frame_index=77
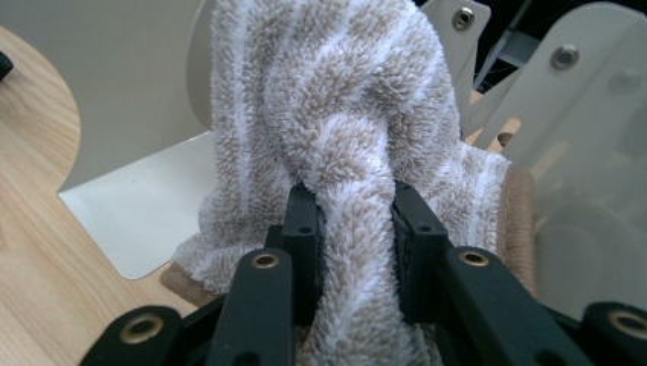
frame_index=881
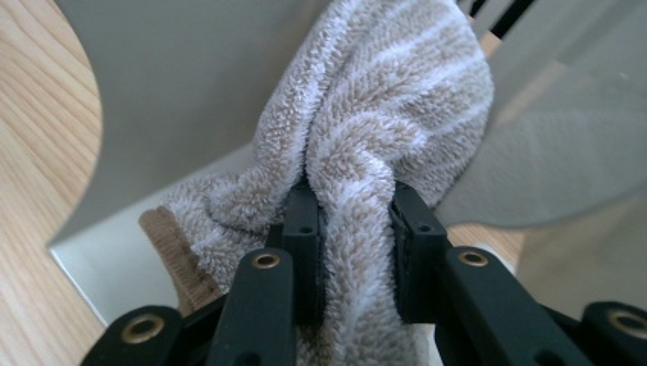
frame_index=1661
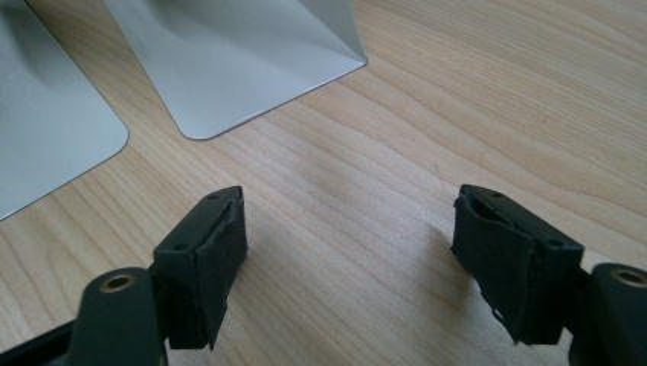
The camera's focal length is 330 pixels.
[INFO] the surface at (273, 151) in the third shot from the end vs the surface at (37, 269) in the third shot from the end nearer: the surface at (273, 151) in the third shot from the end
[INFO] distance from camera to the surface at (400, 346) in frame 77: 7.6cm
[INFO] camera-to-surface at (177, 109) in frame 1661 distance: 13.6cm
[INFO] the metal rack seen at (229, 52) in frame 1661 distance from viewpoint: 15.4cm
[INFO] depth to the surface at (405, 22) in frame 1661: 16.7cm
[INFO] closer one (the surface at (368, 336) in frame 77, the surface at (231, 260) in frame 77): the surface at (368, 336) in frame 77
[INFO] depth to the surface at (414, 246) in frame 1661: 10.8cm
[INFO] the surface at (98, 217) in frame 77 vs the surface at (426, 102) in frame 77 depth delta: 11.1cm
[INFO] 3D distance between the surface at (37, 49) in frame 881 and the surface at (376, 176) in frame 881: 17.7cm
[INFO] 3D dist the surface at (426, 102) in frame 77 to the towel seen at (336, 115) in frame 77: 2.7cm
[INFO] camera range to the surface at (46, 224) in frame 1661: 11.0cm
